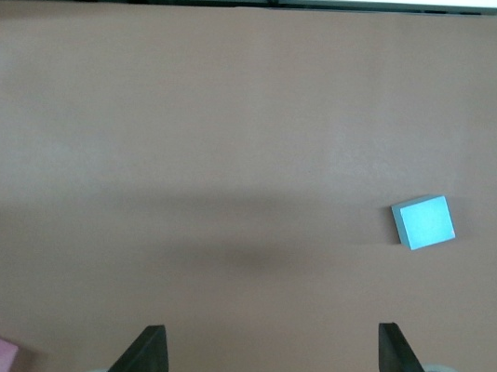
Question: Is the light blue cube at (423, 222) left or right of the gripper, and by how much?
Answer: From here, 0.183 m to the right.

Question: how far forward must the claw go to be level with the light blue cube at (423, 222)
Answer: Around 0.316 m forward.

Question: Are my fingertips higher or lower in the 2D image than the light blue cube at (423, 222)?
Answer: In the 2D image, the fingertips appear lower than the light blue cube at (423, 222).

